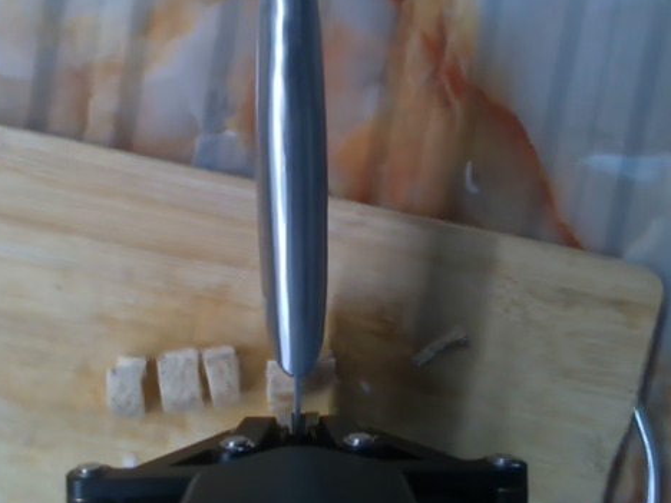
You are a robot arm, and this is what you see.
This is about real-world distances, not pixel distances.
direct distance the spot at [643, 440]–the spot at [607, 459] - 24 mm
camera range to the spot at [417, 334] - 301 mm
the spot at [575, 227] depth value - 318 mm
camera-to-spot at [427, 379] distance - 302 mm
